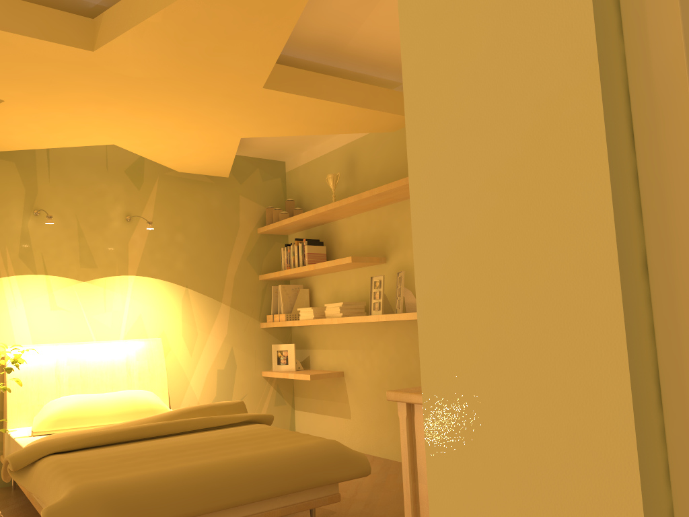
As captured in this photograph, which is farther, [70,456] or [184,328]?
[184,328]

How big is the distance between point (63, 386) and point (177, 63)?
2362mm

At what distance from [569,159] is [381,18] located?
95.7 inches

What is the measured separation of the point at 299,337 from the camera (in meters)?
5.06

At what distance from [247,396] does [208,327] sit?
654 mm

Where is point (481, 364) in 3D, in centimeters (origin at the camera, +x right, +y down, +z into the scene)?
(19, 15, 84)

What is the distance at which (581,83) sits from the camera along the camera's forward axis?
72 centimetres

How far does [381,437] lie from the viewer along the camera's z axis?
414cm

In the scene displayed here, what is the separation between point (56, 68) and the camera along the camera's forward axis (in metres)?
2.73

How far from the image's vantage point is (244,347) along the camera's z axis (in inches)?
193

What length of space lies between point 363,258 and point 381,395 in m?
0.97

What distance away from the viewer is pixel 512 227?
80 centimetres

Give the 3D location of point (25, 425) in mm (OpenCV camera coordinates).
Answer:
(-1997, 1048, 3740)

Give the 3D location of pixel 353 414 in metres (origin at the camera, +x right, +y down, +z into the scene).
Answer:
(0.07, 1.15, 4.41)

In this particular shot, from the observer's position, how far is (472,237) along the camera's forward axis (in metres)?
0.86

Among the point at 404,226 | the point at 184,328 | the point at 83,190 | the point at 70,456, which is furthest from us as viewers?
the point at 184,328

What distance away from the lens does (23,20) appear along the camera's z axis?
2.44 meters

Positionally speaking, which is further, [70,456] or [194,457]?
[70,456]

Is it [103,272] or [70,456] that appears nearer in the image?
[70,456]

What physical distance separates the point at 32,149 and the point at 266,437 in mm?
2768

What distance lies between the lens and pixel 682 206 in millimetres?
677

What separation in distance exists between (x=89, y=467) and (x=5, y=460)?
50 centimetres

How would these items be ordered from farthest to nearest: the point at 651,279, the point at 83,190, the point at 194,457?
the point at 83,190, the point at 194,457, the point at 651,279
